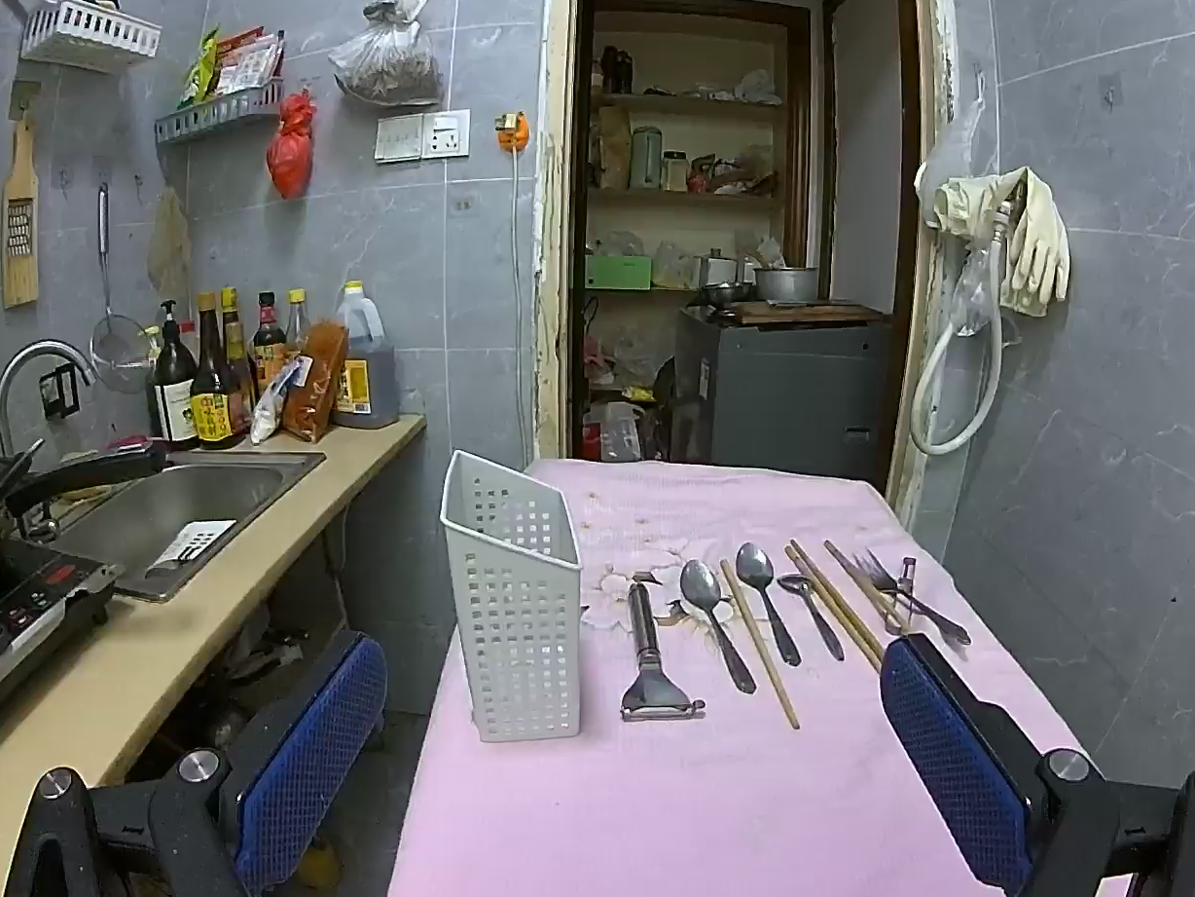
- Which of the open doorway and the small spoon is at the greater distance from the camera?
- the open doorway
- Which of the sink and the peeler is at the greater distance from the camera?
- the sink
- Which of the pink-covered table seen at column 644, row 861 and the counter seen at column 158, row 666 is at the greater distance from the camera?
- the counter
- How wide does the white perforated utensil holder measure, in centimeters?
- 7.3 cm
